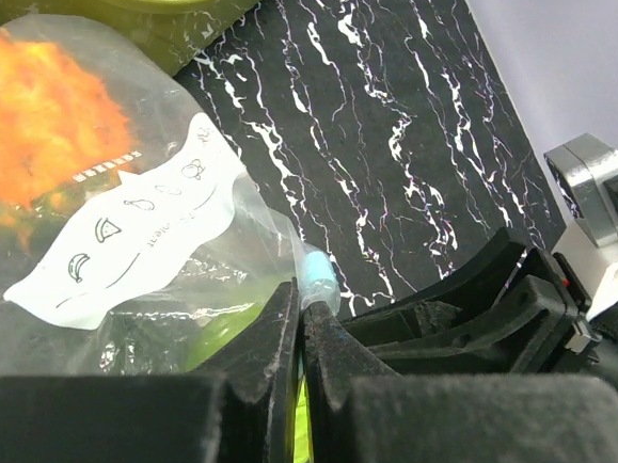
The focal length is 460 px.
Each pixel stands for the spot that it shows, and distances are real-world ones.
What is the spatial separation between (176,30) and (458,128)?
40.0 cm

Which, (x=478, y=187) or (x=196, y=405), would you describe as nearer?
(x=196, y=405)

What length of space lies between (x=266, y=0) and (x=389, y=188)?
0.241 m

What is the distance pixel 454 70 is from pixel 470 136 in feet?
0.306

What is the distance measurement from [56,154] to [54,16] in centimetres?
10.1

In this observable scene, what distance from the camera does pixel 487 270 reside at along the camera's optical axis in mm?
242

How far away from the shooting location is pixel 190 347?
189 millimetres

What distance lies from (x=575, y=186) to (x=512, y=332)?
6.7 centimetres

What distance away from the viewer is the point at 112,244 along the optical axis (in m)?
0.202

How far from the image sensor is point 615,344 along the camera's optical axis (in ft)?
0.729

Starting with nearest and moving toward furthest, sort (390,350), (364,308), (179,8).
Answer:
(390,350) < (179,8) < (364,308)

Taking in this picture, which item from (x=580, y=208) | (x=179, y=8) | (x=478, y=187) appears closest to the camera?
(x=580, y=208)

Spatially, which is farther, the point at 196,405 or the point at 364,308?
the point at 364,308

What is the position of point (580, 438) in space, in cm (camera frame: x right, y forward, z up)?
(1.9, 3.1, -1.4)

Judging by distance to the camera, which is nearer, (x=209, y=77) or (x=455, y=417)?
(x=455, y=417)

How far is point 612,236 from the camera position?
190mm

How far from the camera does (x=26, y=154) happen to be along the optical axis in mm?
230

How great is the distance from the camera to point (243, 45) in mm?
469

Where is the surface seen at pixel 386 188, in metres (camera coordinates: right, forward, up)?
(0.086, 0.513, 0.048)

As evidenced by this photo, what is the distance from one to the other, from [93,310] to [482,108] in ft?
1.896

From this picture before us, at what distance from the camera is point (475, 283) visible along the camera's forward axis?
0.245 m

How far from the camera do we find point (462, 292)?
248 mm

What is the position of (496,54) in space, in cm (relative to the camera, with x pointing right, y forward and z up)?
(27.3, 67.3, 25.7)
